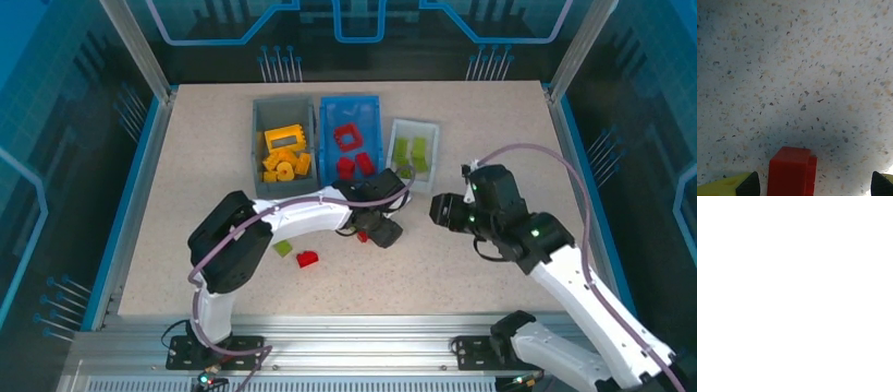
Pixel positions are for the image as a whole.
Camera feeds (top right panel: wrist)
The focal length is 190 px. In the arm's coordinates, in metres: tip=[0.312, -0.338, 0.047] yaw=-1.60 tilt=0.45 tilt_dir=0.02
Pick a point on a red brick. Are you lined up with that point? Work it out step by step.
Red brick: pixel (789, 192)
Where the gripper would land: (816, 175)
Offset right in the image ~ -0.013 m
Offset up in the image ~ -0.005 m
Image right, in the arm's axes = (cos(yaw), sin(yaw)) = (cos(-1.60), sin(-1.60)) = (-0.029, -1.000)
Image up, in the arm's axes = (-sin(yaw), cos(yaw)) = (1.000, -0.029)
Move = offset right * image right + offset up * image up = -0.013 * (-0.029, -1.000) + (-0.005) * (1.000, -0.029) = (-0.005, 0.013) m
Goal = tip + move = (0.312, -0.338) + (-0.005, 0.013) = (0.307, -0.325) m
Distance to move = sqrt((-0.005)**2 + 0.013**2) = 0.014 m
Lined up (within 0.02 m)? 0.014 < 0.02, so yes
